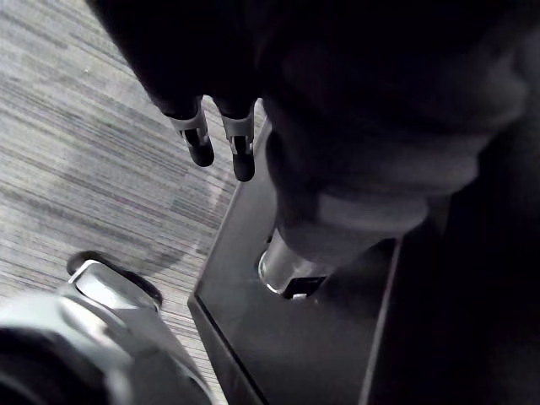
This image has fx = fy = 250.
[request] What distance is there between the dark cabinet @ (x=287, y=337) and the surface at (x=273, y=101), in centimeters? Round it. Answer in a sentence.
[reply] The surface at (x=273, y=101) lies at a distance from the dark cabinet @ (x=287, y=337) of about 10 cm.
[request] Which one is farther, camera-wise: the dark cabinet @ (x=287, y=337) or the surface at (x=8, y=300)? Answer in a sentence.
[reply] Of the pair the dark cabinet @ (x=287, y=337) and the surface at (x=8, y=300), the one farther out is the surface at (x=8, y=300).
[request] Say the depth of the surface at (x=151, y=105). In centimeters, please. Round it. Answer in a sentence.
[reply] Seen from the camera, the surface at (x=151, y=105) lies at a depth of 55 cm.
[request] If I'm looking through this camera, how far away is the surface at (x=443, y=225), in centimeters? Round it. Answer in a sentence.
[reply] In camera coordinates, the surface at (x=443, y=225) has a depth of 8 cm.
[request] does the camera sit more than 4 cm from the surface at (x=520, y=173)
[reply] Yes
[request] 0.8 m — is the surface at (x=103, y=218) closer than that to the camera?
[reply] Yes
